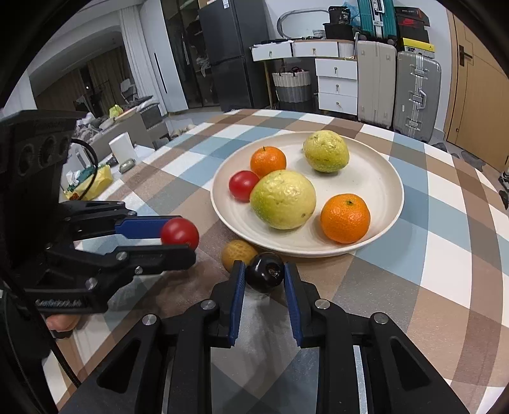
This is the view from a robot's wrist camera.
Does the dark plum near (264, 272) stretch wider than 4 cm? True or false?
False
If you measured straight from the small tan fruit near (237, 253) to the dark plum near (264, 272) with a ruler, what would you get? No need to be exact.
3 cm
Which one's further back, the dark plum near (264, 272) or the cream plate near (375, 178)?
The cream plate
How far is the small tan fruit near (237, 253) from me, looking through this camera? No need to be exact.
14 cm
